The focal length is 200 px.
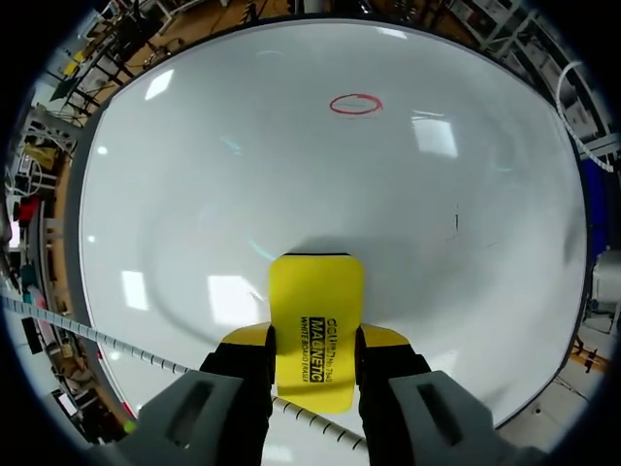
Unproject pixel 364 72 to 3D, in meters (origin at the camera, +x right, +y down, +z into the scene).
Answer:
(0.041, -0.140, 0.128)

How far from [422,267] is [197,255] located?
0.159 meters

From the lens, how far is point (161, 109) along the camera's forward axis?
137 mm

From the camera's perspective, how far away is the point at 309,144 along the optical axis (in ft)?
0.424

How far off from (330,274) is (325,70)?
0.161 metres

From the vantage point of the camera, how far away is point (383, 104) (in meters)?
0.127

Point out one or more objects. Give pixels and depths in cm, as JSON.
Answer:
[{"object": "whiteboard", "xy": [243, 147], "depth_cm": 13.1}, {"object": "yellow eraser", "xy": [316, 320], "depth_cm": 9.2}]

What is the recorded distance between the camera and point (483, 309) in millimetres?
122

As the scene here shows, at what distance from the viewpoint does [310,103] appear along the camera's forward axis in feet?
0.425

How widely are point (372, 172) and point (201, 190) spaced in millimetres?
122

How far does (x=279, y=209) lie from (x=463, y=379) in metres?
0.225

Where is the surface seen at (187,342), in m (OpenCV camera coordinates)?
(-0.108, 0.088, 0.131)

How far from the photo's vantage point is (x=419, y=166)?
0.126m

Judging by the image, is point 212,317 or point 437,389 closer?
point 437,389

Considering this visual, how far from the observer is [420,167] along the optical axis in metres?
0.126

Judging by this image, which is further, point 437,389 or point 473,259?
point 473,259

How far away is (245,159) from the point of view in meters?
0.131

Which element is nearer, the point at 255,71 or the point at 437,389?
the point at 437,389
